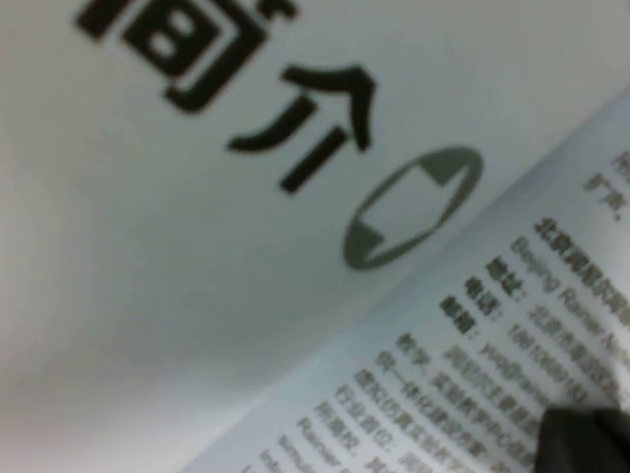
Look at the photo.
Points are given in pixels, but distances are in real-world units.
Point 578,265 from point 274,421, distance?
5.8 centimeters.
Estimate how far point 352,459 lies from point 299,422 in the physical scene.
1.1 centimeters.
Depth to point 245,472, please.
12.7 centimeters.
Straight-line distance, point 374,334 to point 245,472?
3.5 centimeters.
